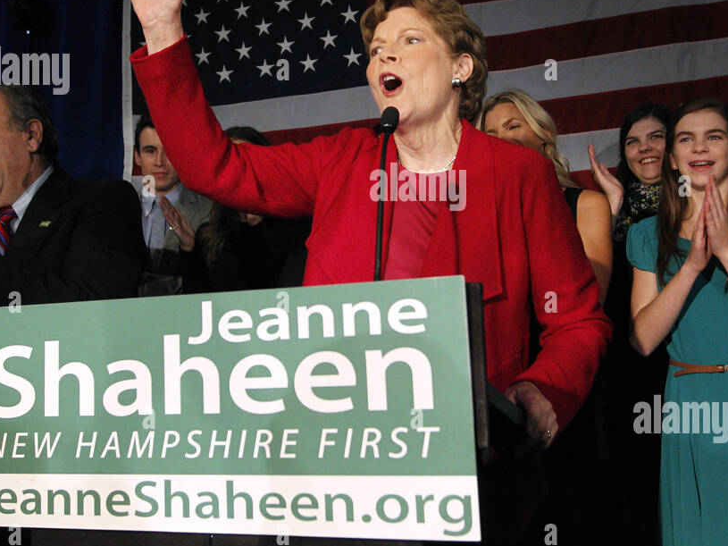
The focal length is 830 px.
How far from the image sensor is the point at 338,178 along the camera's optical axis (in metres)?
1.84

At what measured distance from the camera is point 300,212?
1.95m

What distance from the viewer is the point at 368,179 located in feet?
5.93

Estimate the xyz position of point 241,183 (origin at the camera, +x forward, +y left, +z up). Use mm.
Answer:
(1803, 262, 193)

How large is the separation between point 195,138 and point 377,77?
42cm

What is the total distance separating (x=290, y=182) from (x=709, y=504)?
1442mm

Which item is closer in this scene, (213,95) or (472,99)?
(472,99)

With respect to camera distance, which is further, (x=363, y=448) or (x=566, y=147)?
(x=566, y=147)

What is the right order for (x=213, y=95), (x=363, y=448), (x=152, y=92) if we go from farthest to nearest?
(x=213, y=95)
(x=152, y=92)
(x=363, y=448)

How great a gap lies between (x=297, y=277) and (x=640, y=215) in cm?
124

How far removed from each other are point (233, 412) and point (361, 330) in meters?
0.23

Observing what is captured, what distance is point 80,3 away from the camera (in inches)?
192

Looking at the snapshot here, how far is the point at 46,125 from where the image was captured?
9.59 ft

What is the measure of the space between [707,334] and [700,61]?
67.1 inches

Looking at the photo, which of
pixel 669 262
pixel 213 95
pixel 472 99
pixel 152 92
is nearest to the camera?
pixel 152 92

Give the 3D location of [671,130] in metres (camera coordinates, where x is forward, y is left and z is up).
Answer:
(2.57, -0.98, 0.45)

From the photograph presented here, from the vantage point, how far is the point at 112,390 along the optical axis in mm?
1301

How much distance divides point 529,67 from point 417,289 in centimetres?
298

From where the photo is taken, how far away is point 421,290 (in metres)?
1.13

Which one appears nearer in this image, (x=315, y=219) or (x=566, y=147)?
(x=315, y=219)

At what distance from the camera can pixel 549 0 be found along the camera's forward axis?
3.83 metres

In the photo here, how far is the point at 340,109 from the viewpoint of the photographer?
4.19 m

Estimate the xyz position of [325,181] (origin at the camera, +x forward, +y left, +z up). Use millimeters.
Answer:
(1859, 85, 203)
